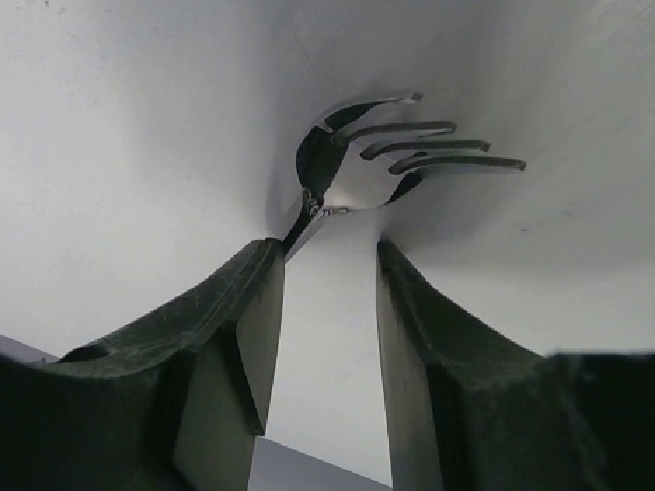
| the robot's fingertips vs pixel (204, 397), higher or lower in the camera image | Higher. |
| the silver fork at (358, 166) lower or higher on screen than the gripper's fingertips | Higher. |
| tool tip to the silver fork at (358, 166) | 3.6 cm. |
